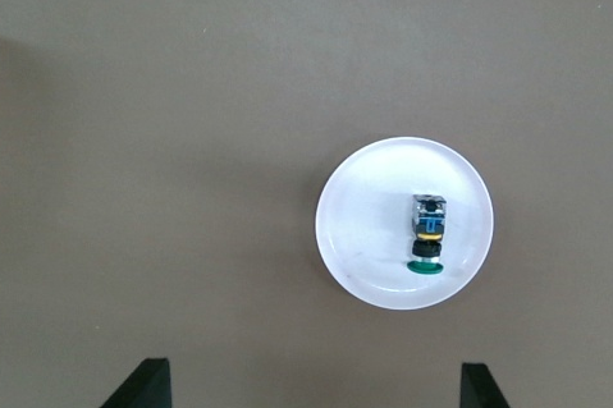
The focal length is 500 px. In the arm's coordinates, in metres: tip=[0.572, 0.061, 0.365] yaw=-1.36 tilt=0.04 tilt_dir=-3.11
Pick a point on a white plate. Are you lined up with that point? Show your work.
White plate: at (365, 237)
Where the gripper would land: (341, 197)
Offset right in the image: about 0.026 m
Offset up in the image: about -0.043 m
Image right, in the arm's axes = (cos(yaw), sin(yaw)) = (cos(-1.36), sin(-1.36)) = (0.209, -0.978)
Image up, in the arm's axes = (-sin(yaw), cos(yaw)) = (0.978, 0.209)
Move = offset right * image right + offset up * image up = 0.026 * (0.209, -0.978) + (-0.043) * (0.978, 0.209) = (-0.037, -0.034) m
Goal = tip + move = (0.572, 0.061) + (-0.037, -0.034) = (0.535, 0.027) m
Length of the move = sqrt((-0.037)^2 + (-0.034)^2) = 0.050 m
Lined up (within 0.02 m)? 0.050 >= 0.02, so no
